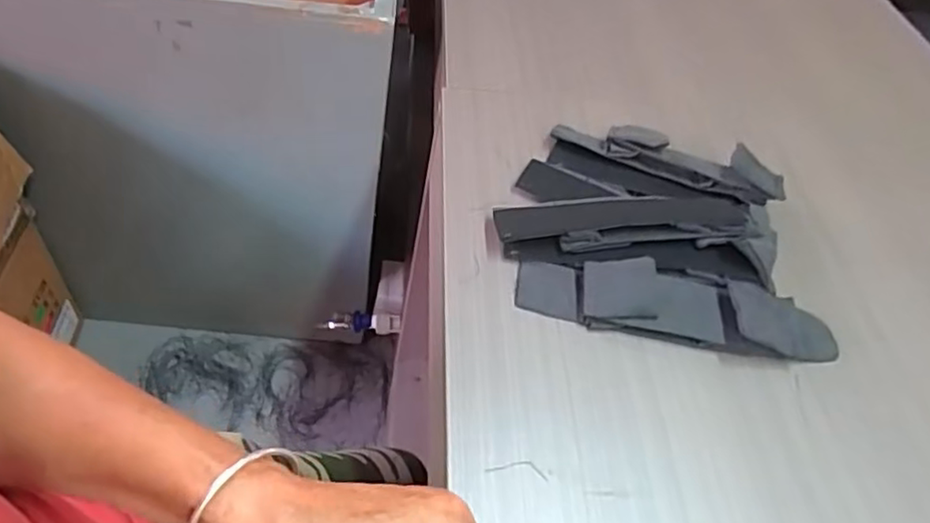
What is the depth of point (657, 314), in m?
0.45
